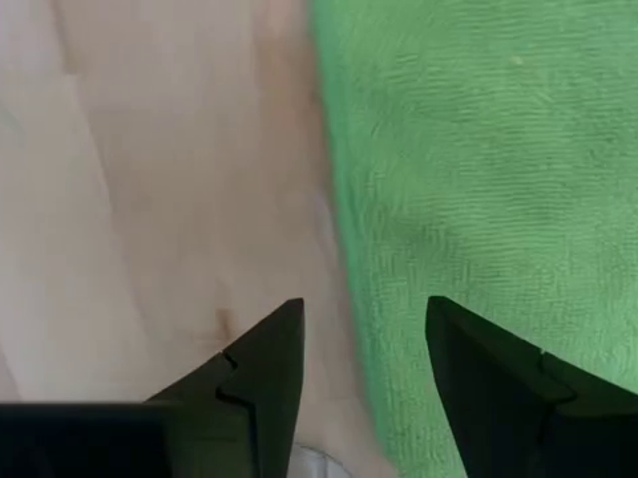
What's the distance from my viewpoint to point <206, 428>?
It's roughly 0.04m from the lens.
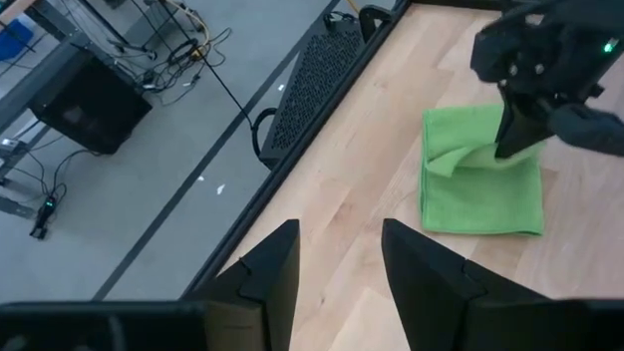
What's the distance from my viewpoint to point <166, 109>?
It's roughly 2.29m from the lens.
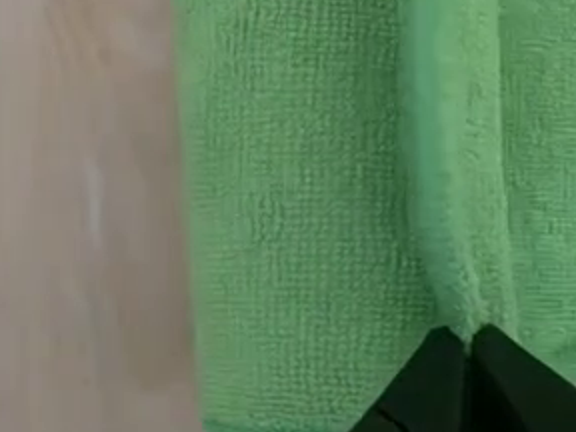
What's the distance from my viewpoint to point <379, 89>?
It's roughly 0.15m from the lens.
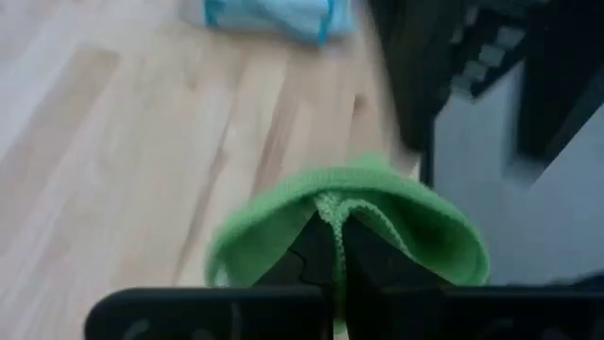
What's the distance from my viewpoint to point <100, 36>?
It's roughly 0.36m from the lens.
